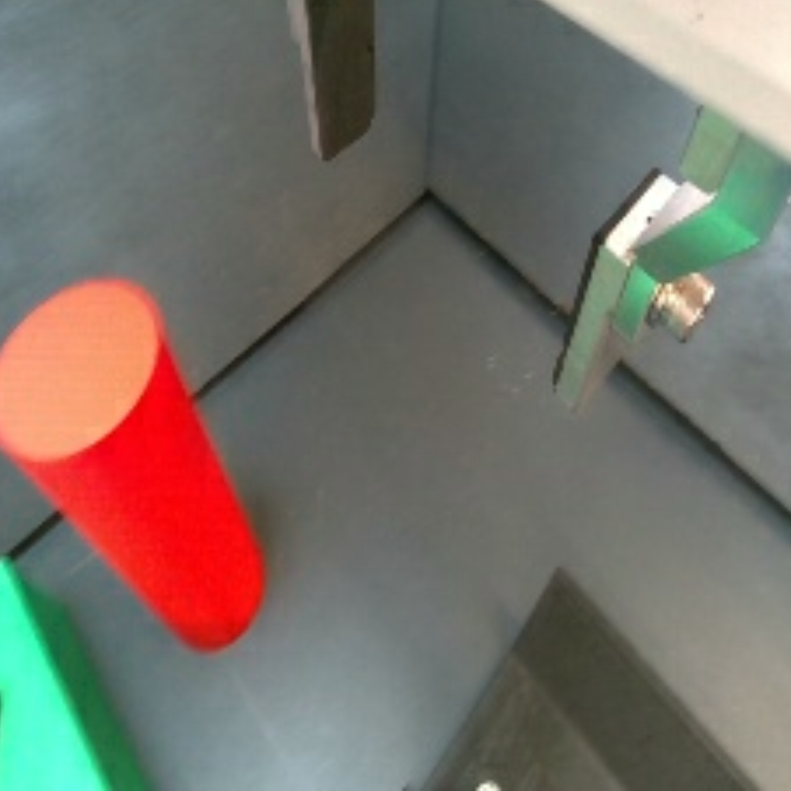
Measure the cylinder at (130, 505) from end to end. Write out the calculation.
True size ≈ 14.3 cm
Edge pixels: (46, 305), (190, 647)
Apparent size = √((190 - 46)² + (647 - 305)²) = 371 px
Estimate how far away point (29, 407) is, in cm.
15.9
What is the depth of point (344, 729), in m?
0.254
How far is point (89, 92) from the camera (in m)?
0.298
